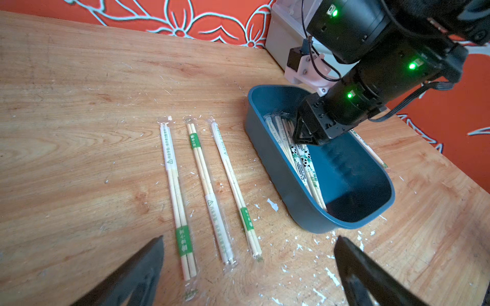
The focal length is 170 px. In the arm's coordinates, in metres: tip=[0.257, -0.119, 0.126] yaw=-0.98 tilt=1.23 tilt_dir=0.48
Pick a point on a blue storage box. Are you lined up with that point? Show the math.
Blue storage box: pixel (356, 185)
Spot straight below the gripper: (215, 278)
Error right in the picture ≈ 0.223 m
Error up in the picture ≈ 0.128 m
Picture right, in the arm's axes = (cos(yaw), sin(yaw)) = (cos(-0.98), sin(-0.98)) = (0.557, -0.830)
Picture up, in the arm's axes = (-sin(yaw), cos(yaw)) = (0.830, 0.557)
Move = error right × picture right + error up × picture up = 0.223 × (0.557, -0.830) + 0.128 × (0.830, 0.557) = (0.230, -0.114) m
Goal = tip + move = (0.257, -0.119) + (0.230, -0.114) = (0.487, -0.233) m
Distance to move = √(0.230² + (-0.114)²) = 0.257 m
Lined up (within 0.02 m)? 0.257 ≥ 0.02, so no
